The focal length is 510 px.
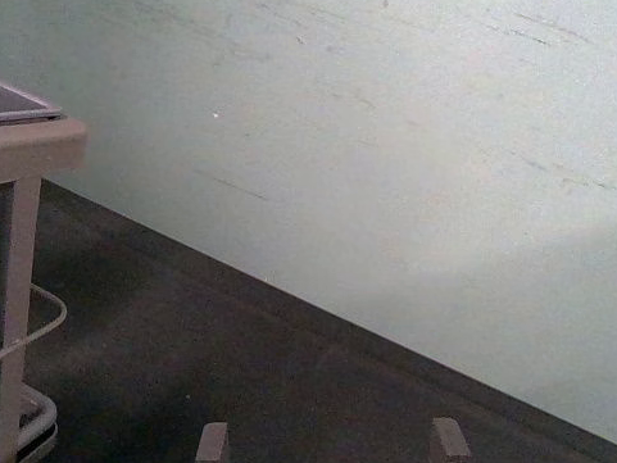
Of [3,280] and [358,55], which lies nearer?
[3,280]

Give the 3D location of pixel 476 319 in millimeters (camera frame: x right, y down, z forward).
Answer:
(240, 127, 722)

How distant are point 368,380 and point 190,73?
0.527m

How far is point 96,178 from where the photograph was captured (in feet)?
2.703

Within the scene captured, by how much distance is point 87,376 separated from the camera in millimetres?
290

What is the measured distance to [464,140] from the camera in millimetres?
646

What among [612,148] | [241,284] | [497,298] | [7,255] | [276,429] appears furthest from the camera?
[497,298]

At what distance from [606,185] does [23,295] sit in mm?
643

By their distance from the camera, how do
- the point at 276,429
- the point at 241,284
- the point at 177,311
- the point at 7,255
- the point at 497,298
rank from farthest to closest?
1. the point at 497,298
2. the point at 241,284
3. the point at 177,311
4. the point at 276,429
5. the point at 7,255

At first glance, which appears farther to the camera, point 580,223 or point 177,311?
point 580,223

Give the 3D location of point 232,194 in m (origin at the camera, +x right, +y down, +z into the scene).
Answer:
(-0.114, -0.056, 0.764)

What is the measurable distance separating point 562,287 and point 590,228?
8.7cm

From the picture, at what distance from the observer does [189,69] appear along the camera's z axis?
0.717m

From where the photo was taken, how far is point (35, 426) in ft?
0.725

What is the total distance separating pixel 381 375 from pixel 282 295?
104 millimetres

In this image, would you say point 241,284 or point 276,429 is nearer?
point 276,429

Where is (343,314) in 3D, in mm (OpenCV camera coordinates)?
(53, 129, 779)

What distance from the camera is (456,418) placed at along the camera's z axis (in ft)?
1.173

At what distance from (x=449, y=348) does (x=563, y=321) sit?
0.522ft

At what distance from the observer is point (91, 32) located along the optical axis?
29.12 inches

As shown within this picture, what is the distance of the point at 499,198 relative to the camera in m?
0.658

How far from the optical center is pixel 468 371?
75.4 centimetres

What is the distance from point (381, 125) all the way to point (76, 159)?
0.541 m
